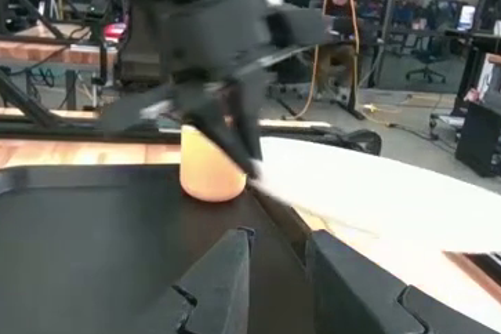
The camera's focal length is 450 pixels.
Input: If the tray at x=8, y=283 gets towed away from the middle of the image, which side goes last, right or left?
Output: right
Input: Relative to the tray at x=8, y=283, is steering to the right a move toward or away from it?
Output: away from
